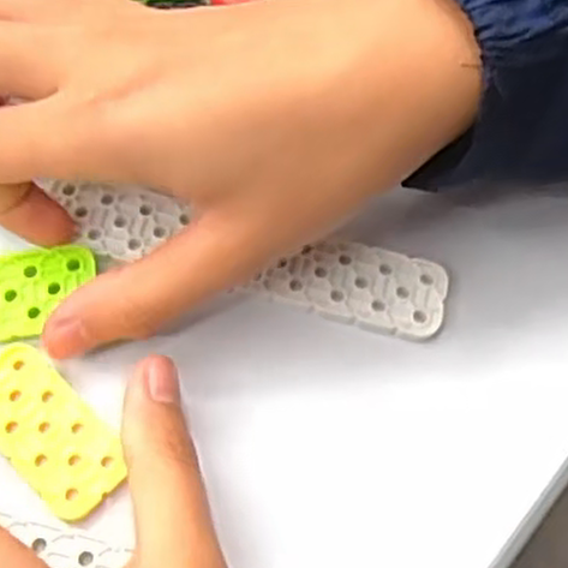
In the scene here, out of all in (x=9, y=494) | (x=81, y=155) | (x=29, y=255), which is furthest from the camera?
(x=29, y=255)

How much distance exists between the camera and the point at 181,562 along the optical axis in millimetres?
207

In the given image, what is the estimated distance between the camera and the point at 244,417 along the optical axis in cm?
26.0

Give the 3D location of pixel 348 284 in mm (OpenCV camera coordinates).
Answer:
(19, 0, 274)

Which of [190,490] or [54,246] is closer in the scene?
[190,490]

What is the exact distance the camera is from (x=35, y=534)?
0.234m

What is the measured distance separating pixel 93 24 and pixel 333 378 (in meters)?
0.121

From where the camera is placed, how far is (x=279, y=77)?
217 mm

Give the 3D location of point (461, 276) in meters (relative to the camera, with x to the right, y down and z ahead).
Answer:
(0.055, -0.002, 0.281)

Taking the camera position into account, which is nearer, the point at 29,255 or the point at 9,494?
the point at 9,494

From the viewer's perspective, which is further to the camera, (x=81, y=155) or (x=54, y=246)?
(x=54, y=246)

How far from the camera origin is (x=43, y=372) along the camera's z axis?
0.251 metres

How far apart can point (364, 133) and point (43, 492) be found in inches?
4.94

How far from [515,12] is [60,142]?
11.6 cm

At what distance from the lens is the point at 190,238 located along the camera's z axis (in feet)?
0.760

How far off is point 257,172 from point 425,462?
0.102 m

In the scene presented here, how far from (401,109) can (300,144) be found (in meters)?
0.026

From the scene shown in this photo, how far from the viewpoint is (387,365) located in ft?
0.895

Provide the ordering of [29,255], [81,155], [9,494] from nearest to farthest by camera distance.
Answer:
[81,155]
[9,494]
[29,255]

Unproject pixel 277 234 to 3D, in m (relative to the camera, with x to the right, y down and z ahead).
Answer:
(-0.002, -0.013, 0.230)

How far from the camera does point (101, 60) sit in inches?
8.61

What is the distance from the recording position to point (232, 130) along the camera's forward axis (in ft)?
0.711

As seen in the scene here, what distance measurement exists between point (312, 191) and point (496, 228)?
0.090m
